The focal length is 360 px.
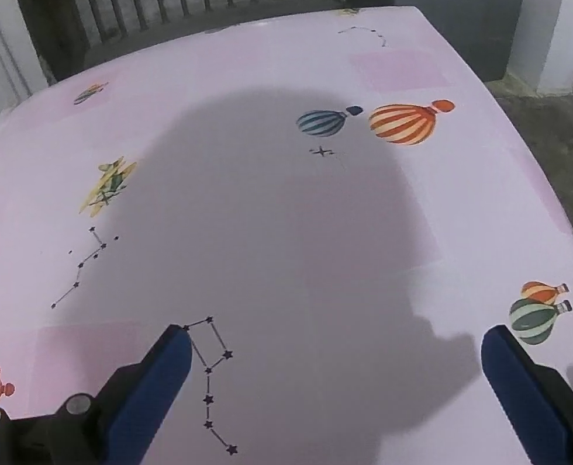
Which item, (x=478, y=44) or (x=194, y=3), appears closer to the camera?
(x=478, y=44)

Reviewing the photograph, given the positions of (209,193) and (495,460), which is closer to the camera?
(495,460)

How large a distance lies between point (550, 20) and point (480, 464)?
4.778 feet

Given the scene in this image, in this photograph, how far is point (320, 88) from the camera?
352mm

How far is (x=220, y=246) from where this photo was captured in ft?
0.814

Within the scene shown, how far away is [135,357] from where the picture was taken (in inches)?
8.08

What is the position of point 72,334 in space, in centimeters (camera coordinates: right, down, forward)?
(-15.5, 7.1, 21.9)

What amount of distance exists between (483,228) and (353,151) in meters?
0.122

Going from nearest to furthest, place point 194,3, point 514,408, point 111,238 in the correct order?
point 514,408, point 111,238, point 194,3

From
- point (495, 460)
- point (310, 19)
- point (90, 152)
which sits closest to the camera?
point (495, 460)

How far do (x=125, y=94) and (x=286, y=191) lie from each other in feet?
0.955

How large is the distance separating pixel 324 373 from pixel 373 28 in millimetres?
449

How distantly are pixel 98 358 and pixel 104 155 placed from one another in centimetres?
21.7

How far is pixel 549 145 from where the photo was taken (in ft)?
3.133

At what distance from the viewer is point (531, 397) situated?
0.066 m

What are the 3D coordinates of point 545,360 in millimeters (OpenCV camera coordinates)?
(153, 78, 166)

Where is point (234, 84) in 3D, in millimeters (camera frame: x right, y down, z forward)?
(-62, -164, 378)

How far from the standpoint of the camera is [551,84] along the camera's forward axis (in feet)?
3.567

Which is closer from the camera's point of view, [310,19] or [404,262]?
[404,262]

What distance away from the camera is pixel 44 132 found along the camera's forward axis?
39.8cm

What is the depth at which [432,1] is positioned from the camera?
2.852ft

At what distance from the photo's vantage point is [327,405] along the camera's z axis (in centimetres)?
17.7

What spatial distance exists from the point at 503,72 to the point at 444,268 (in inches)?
54.60
